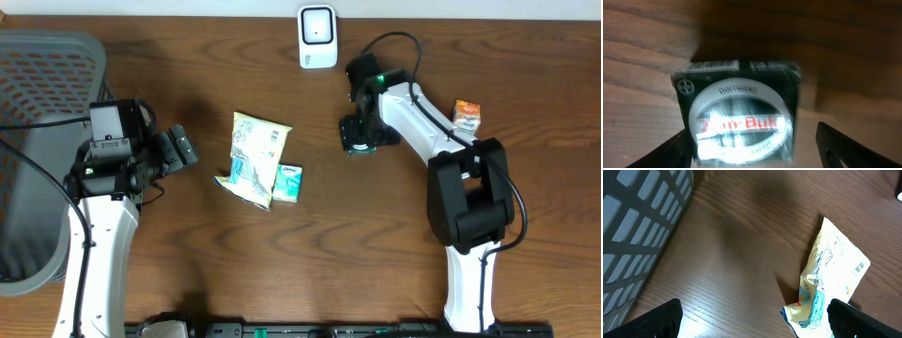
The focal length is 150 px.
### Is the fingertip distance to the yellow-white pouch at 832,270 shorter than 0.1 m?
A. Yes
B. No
B.

